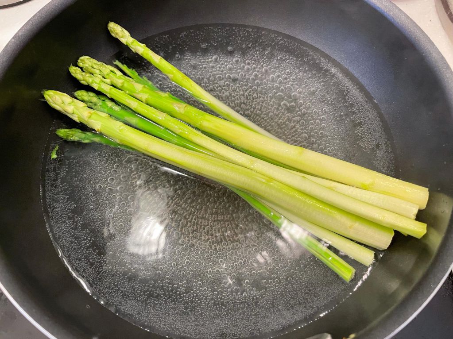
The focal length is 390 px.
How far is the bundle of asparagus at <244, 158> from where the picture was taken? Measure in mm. Estimated at 217 millimeters.
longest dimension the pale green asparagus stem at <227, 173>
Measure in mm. That's around 206 millimeters.
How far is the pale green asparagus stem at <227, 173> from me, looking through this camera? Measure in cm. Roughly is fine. 21 centimeters.
